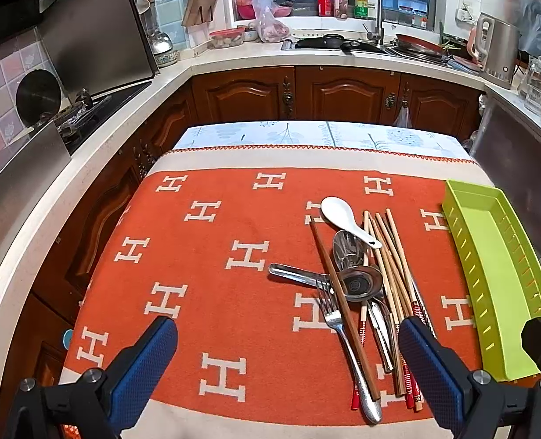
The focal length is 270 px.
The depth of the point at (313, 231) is 0.353 m.
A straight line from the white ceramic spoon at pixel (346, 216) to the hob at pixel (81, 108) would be 0.744 m long.
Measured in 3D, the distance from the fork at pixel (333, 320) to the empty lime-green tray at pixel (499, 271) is 0.259 m.
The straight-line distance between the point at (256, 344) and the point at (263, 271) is 0.090 m.
